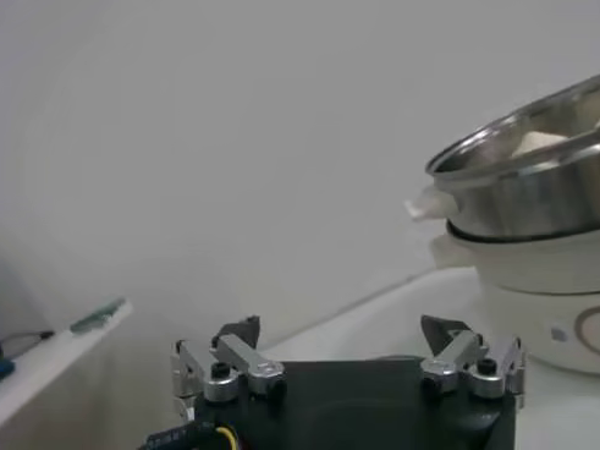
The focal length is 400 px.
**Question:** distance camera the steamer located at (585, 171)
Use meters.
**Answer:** Looks like 0.279 meters.

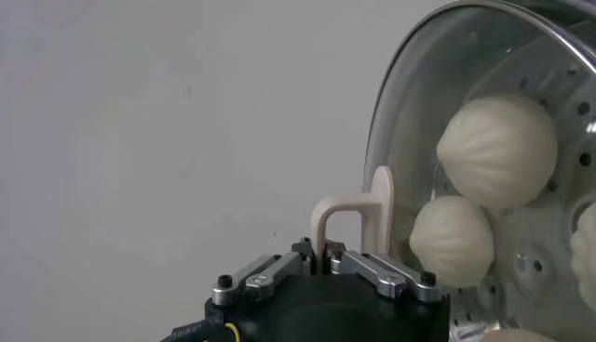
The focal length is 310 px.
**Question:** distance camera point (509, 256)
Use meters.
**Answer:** Looks like 0.218 meters.

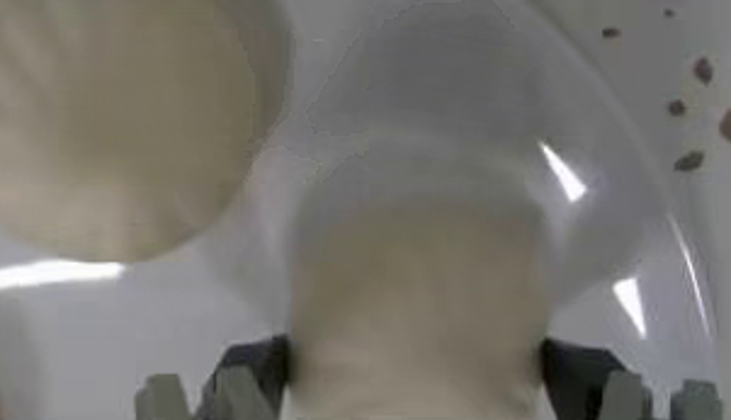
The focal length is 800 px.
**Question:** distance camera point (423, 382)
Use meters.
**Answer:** Looks like 0.220 meters.

